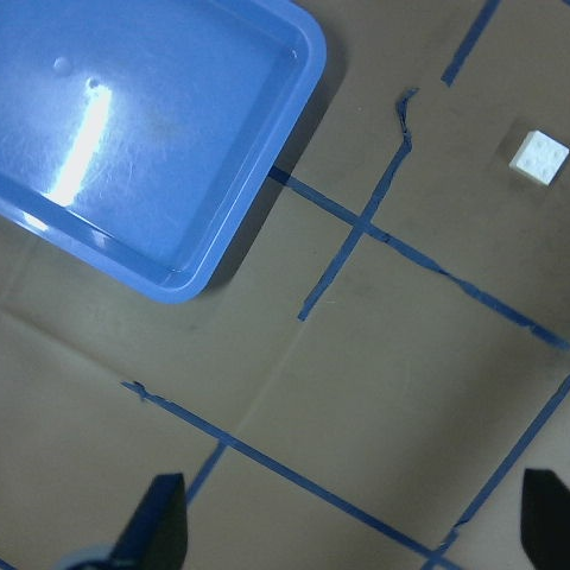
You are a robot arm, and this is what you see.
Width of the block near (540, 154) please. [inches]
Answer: Something like 1.4in.
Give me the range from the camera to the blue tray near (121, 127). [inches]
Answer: 18.7in or so.
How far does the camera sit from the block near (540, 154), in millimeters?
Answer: Depth: 446mm.
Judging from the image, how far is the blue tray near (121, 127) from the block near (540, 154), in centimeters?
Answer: It's about 35.1cm.
